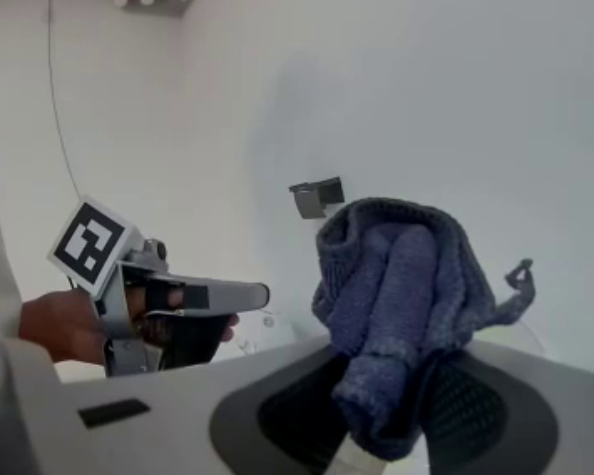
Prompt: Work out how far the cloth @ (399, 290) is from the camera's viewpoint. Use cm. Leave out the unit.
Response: 8.1

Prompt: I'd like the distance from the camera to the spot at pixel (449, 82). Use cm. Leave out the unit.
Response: 51.7

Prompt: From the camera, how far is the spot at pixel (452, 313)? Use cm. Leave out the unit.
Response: 7.5

